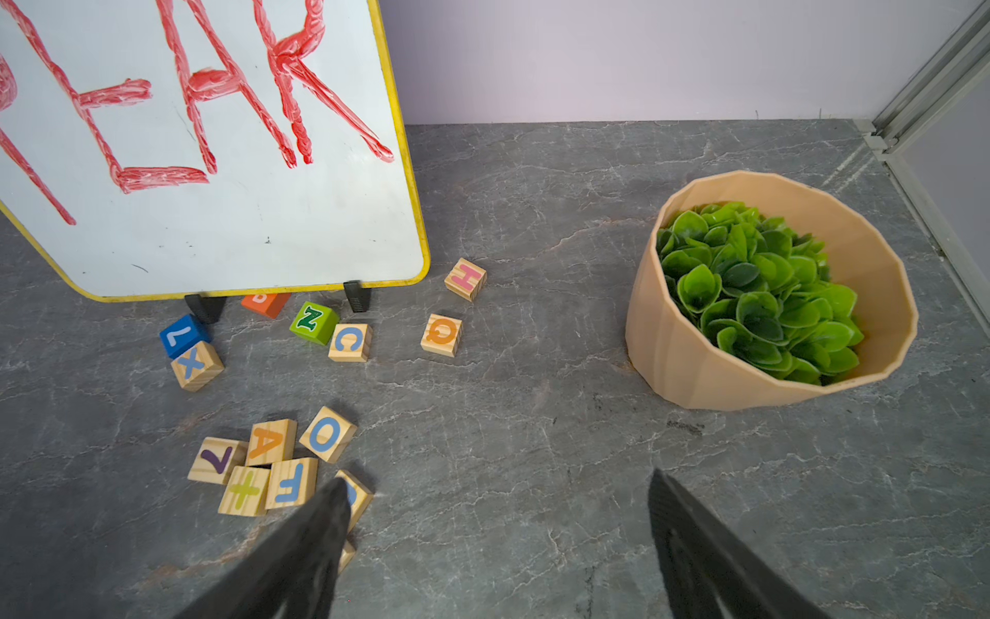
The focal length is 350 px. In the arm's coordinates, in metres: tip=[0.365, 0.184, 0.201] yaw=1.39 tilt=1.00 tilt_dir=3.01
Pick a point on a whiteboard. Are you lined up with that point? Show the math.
Whiteboard: pixel (170, 190)
Where the gripper would land if lowered straight down: (516, 513)
Offset right in the image ≈ -0.268 m
Offset up in the image ≈ 0.204 m
Image right, in the arm's axes = (cos(yaw), sin(yaw)) = (cos(1.39), sin(1.39)) = (0.180, 0.984)
Image up, in the arm's axes = (-sin(yaw), cos(yaw)) = (-0.984, 0.180)
Move = offset right × image right + offset up × image up = -0.268 × (0.180, 0.984) + 0.204 × (-0.984, 0.180) = (-0.249, -0.227) m
Goal = tip + move = (0.365, 0.184) + (-0.249, -0.227) = (0.116, -0.043) m
Distance to move = √((-0.249)² + (-0.227)²) = 0.337 m
Lined up (within 0.02 m)? 0.337 ≥ 0.02, so no
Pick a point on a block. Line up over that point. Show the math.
Block: pixel (221, 454)
Where the gripper would land if lowered straight down: (516, 513)
Offset right in the image ≈ -0.231 m
Offset up in the image ≈ 0.036 m
Image right, in the arm's axes = (cos(yaw), sin(yaw)) = (cos(1.39), sin(1.39)) = (0.180, 0.984)
Image up, in the arm's axes = (-sin(yaw), cos(yaw)) = (-0.984, 0.180)
Move = offset right × image right + offset up × image up = -0.231 × (0.180, 0.984) + 0.036 × (-0.984, 0.180) = (-0.077, -0.221) m
Goal = tip + move = (0.365, 0.184) + (-0.077, -0.221) = (0.288, -0.037) m
Distance to move = √((-0.077)² + (-0.221)²) = 0.234 m
Lined up to begin with (within 0.02 m)? 0.234 ≥ 0.02, so no
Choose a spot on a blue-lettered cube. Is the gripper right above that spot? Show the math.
Blue-lettered cube: pixel (183, 334)
Where the gripper would land if lowered straight down: (516, 513)
Offset right in the image ≈ -0.306 m
Offset up in the image ≈ 0.132 m
Image right, in the arm's axes = (cos(yaw), sin(yaw)) = (cos(1.39), sin(1.39)) = (0.180, 0.984)
Image up, in the arm's axes = (-sin(yaw), cos(yaw)) = (-0.984, 0.180)
Move = offset right × image right + offset up × image up = -0.306 × (0.180, 0.984) + 0.132 × (-0.984, 0.180) = (-0.185, -0.277) m
Goal = tip + move = (0.365, 0.184) + (-0.185, -0.277) = (0.180, -0.093) m
Distance to move = √((-0.185)² + (-0.277)²) = 0.333 m
Lined up (within 0.02 m)? 0.333 ≥ 0.02, so no
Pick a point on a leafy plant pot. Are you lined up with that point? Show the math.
Leafy plant pot: pixel (696, 375)
Where the gripper would land if lowered straight down: (516, 513)
Offset right in the image ≈ 0.111 m
Offset up in the image ≈ 0.067 m
Image right, in the arm's axes = (cos(yaw), sin(yaw)) = (cos(1.39), sin(1.39)) = (0.180, 0.984)
Image up, in the arm's axes = (-sin(yaw), cos(yaw)) = (-0.984, 0.180)
Move = offset right × image right + offset up × image up = 0.111 × (0.180, 0.984) + 0.067 × (-0.984, 0.180) = (-0.046, 0.121) m
Goal = tip + move = (0.365, 0.184) + (-0.046, 0.121) = (0.319, 0.305) m
Distance to move = √((-0.046)² + 0.121²) = 0.129 m
Lined up (within 0.02 m)? 0.129 ≥ 0.02, so no
